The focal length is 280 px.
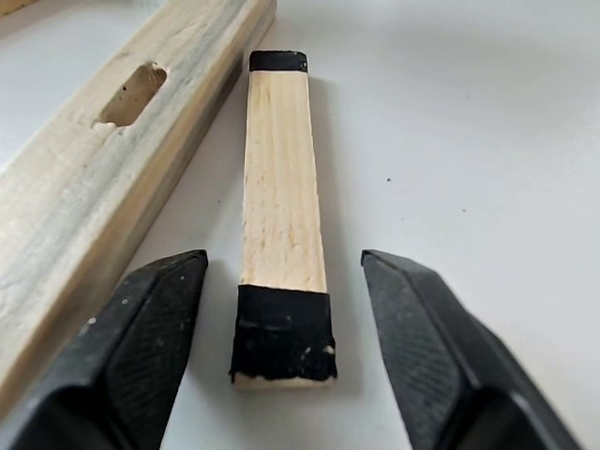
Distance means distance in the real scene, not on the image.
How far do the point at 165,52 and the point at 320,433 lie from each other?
0.143 metres

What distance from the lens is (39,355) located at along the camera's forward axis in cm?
6.7

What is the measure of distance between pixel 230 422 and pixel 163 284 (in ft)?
0.137

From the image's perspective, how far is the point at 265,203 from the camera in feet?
0.318

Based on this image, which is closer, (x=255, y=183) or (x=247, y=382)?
(x=247, y=382)

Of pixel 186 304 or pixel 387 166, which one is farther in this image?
pixel 387 166

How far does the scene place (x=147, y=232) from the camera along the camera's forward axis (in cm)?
10.1

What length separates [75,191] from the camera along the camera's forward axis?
0.081 m

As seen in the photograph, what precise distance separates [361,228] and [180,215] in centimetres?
6.8

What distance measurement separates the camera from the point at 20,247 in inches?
2.89

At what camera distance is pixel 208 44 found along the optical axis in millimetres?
116

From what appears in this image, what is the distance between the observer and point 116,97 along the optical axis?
0.329 feet

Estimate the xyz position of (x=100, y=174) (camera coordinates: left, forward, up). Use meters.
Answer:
(0.058, 0.085, 0.020)

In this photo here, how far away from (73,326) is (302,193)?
0.076m

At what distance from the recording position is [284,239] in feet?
0.299

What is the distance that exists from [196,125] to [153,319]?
78 mm

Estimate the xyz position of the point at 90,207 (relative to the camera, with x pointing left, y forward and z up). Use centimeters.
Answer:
(5.7, 8.0, 1.0)

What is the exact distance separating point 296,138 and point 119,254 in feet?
0.241

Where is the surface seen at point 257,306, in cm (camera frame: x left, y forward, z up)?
(1.1, 8.0, -1.8)

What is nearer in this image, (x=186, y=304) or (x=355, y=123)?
(x=186, y=304)

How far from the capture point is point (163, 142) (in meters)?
0.093
